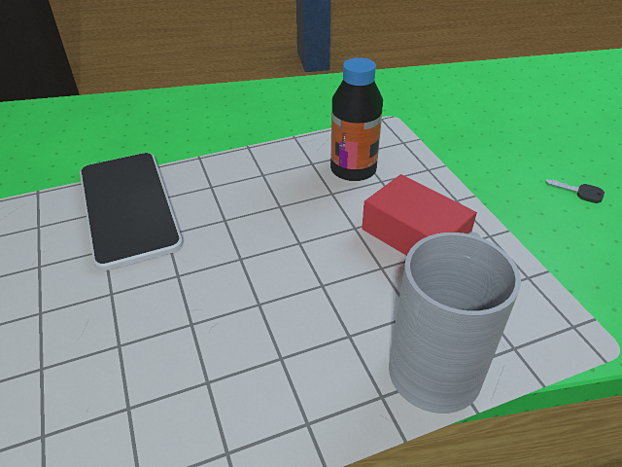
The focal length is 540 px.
Distance of the bottle near (356, 122) from camera < 40 inches? (Y/N)
Answer:
Y
How far is the box near (412, 214) from where the picture was taken? I need it in inches.
Answer:
About 18.2 inches
How far would I have to move to get from the mug near (441, 336) to the phone near (127, 211) in a straight line? I need it in inches.
Answer:
About 12.9 inches
Depth to the spot at pixel (96, 188), please. I need it in inches.
Answer:
About 21.1 inches
how much farther is the phone near (127, 211) compared to the spot at pixel (248, 296)
I need it in inches.
Answer:
About 2.6 inches
How far back from the mug near (441, 336) is the spot at pixel (607, 146) along the optical axis? I need it in inches.
Answer:
About 11.4 inches
is the camera less than 6 inches away from the spot at pixel (461, 357)
(Y/N)
Answer:
N
Could you estimate how far the spot at pixel (458, 228) is from the camera? I need it in inches.
Answer:
About 17.7 inches
